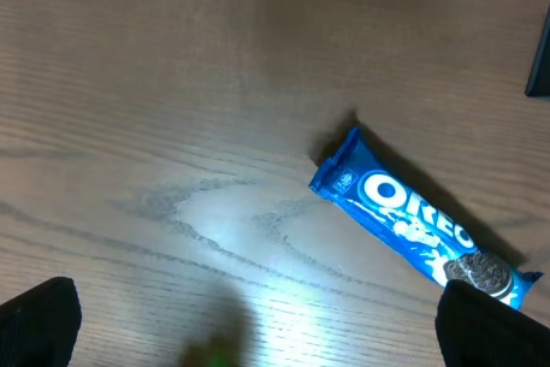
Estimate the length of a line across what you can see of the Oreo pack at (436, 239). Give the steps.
Physical span ≈ 16.4 cm
Edge pixels: (332, 157), (519, 306)
Apparent span = √((519 - 332)² + (306 - 157)²) = 239 px
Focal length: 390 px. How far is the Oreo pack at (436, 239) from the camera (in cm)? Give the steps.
Distance = focal length · physical span / apparent span = 390 · 16.4 / 239 = 26.8 cm
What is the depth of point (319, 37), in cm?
29.2
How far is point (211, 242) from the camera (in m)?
0.32
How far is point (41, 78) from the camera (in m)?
0.31
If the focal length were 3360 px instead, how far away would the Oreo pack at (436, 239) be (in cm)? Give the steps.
Distance = focal length · physical span / apparent span = 3360 · 16.4 / 239 = 230.6 cm
